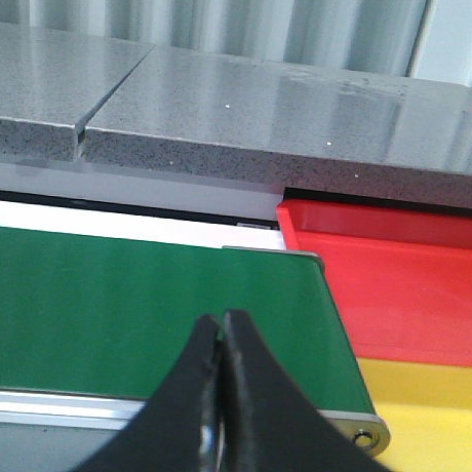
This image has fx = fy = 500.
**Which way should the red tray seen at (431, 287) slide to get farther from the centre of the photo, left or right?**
right

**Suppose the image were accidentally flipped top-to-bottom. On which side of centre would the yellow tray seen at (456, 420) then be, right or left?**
right

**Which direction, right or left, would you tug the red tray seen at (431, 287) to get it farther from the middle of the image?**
right

